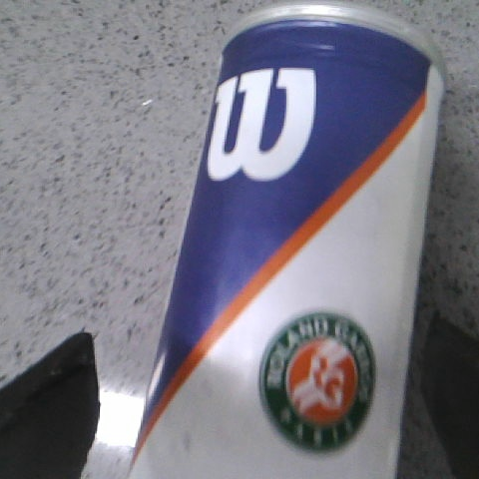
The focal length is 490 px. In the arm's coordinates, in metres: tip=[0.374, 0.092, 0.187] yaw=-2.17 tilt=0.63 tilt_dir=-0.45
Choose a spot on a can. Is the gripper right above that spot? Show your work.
Can: pixel (277, 381)
Going straight down, the gripper lands at: (263, 362)
Error right in the picture: about 0.003 m
Error up in the picture: about -0.004 m
Picture right, in the arm's axes = (cos(yaw), sin(yaw)) = (cos(-2.17), sin(-2.17)) = (-0.564, -0.826)
Picture up, in the arm's axes = (-sin(yaw), cos(yaw)) = (0.826, -0.564)
Move = error right * picture right + error up * picture up = 0.003 * (-0.564, -0.826) + (-0.004) * (0.826, -0.564) = (-0.005, 0.000) m
Target = tip + move = (0.374, 0.092) + (-0.005, 0.000) = (0.369, 0.092) m
Distance to move = sqrt((-0.005)^2 + 0.000^2) = 0.005 m
Lined up (within 0.02 m)? 0.005 < 0.02, so yes
